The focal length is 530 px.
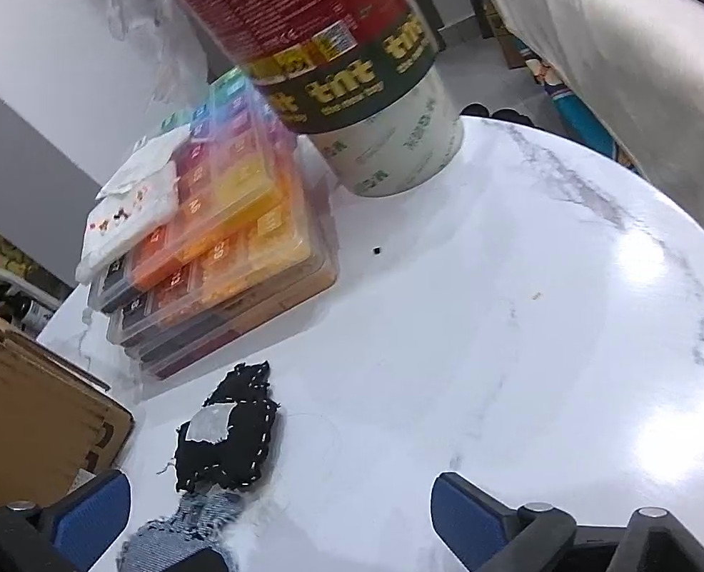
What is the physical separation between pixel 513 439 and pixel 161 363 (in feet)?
0.653

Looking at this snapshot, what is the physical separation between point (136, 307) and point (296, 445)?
12.3cm

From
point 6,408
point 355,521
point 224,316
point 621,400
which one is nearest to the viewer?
point 621,400

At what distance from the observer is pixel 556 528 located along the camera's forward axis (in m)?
0.082

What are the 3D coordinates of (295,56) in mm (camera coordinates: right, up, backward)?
(-23, 107, -231)

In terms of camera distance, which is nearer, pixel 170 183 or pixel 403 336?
pixel 403 336

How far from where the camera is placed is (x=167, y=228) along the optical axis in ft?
0.915

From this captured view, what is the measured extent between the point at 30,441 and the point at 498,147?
29.3 cm

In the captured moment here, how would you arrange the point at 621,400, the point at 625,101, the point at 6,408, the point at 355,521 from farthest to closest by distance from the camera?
the point at 625,101 > the point at 6,408 > the point at 355,521 > the point at 621,400

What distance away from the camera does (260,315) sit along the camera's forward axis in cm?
28.1

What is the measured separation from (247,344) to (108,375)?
0.124 m

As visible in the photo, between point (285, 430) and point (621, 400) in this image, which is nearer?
point (621, 400)

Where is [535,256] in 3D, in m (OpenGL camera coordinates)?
(0.082, 0.015, -0.228)

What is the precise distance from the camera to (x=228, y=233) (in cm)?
26.5

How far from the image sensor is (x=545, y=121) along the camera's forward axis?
1319mm

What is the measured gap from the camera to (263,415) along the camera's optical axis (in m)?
0.231

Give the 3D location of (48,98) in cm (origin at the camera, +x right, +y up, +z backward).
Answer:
(-55.7, 37.7, -85.3)

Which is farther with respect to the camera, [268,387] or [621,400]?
[268,387]

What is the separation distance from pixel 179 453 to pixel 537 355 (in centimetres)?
16.8

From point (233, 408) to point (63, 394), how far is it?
0.311 ft

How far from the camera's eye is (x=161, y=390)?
11.67 inches

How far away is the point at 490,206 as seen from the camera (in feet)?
0.845

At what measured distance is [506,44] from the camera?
4.611 feet
